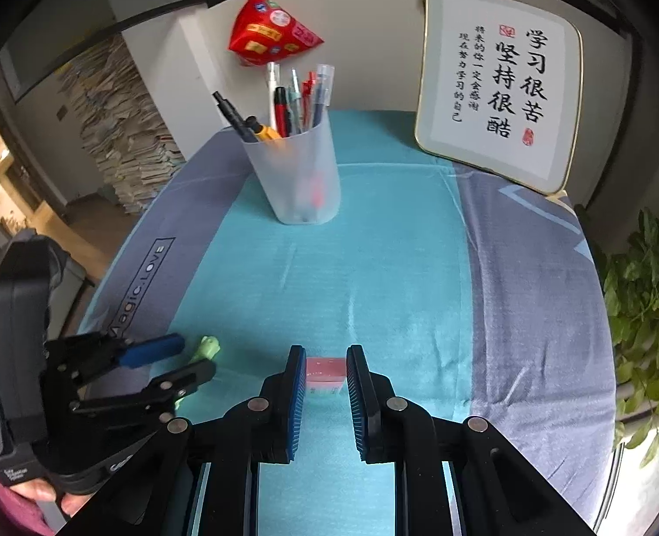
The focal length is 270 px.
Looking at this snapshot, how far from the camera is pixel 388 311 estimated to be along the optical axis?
18.6 cm

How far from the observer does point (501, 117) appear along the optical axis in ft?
0.704

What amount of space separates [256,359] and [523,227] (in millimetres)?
263

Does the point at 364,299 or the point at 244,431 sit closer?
the point at 244,431

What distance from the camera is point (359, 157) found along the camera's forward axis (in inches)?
11.93

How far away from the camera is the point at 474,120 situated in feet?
0.772

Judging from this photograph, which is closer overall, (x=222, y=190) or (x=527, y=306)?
(x=527, y=306)

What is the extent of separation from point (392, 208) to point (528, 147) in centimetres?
18.0

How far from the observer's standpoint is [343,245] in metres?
0.228

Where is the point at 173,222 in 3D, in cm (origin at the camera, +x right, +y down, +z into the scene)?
(-20.1, -6.2, 30.1)

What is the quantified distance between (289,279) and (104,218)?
7.138ft

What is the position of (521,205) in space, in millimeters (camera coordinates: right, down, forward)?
(198, -68, 221)

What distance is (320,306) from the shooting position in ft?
0.650

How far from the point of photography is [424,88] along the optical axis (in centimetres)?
24.9

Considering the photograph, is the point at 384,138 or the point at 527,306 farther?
the point at 384,138

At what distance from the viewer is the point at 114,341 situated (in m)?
0.145

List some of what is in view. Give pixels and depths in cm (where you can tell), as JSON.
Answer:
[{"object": "framed calligraphy board", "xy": [501, 87], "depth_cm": 19.7}, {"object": "red ornament", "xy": [271, 31]}, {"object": "green plant", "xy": [640, 300]}]

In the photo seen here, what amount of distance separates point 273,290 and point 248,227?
0.284 ft
